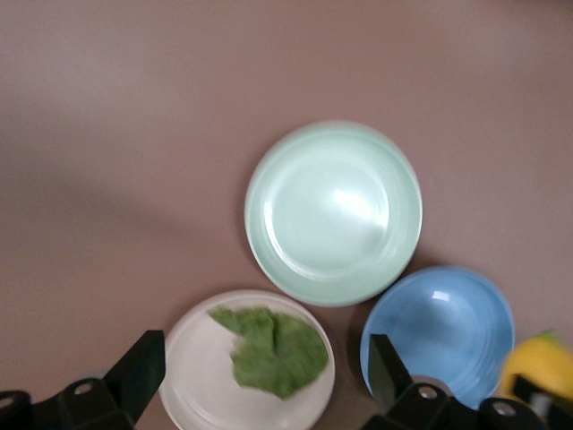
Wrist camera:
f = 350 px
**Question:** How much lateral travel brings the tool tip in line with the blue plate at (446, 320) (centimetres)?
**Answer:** Right: 20.3 cm.

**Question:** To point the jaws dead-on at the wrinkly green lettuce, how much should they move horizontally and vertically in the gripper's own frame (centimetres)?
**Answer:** Right: 0.1 cm / down: 11.7 cm.

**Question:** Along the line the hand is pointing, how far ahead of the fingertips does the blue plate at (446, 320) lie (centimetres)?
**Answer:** 25.5 cm.

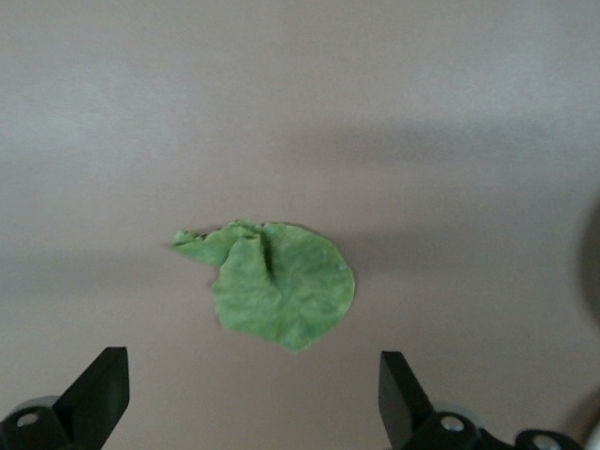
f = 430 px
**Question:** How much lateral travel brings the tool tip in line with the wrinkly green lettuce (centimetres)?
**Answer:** Right: 1.2 cm.

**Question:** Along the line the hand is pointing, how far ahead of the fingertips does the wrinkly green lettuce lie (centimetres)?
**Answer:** 18.3 cm.

